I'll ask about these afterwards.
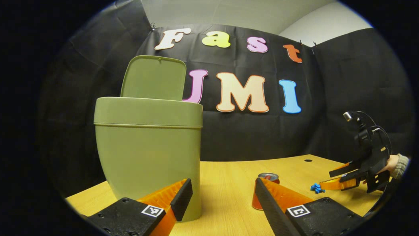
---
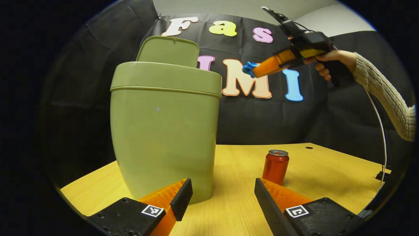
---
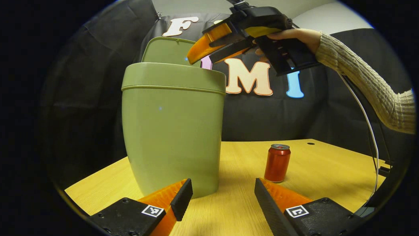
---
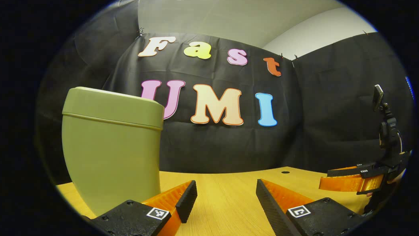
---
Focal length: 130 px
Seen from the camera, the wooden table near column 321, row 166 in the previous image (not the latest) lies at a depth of 11.2 inches.
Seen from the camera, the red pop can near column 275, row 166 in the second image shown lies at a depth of 9.1 inches.
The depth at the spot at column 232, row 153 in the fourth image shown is 28.2 inches.
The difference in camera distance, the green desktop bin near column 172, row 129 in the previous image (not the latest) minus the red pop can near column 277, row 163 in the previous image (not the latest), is -2.4 inches.
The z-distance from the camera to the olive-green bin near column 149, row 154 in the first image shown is 6.2 inches.
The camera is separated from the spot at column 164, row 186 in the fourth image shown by 15.9 inches.
